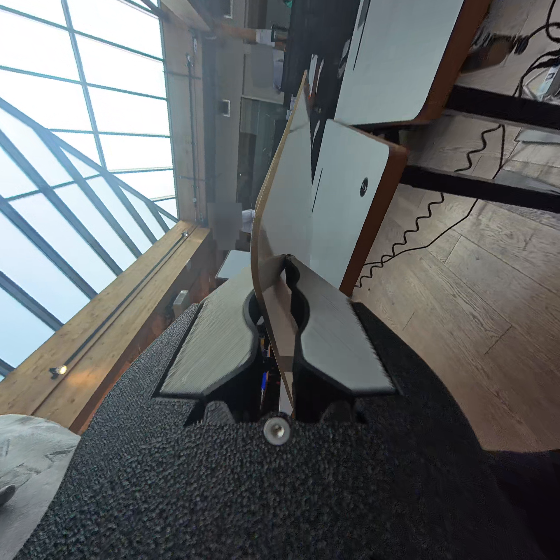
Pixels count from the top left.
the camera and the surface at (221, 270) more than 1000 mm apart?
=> yes
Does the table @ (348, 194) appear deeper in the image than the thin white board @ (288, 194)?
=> yes
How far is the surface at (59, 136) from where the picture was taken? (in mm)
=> about 4753 mm
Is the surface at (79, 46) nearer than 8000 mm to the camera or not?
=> yes
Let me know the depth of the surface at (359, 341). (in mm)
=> about 79 mm
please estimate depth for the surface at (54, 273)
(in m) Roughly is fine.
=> about 4.09 m
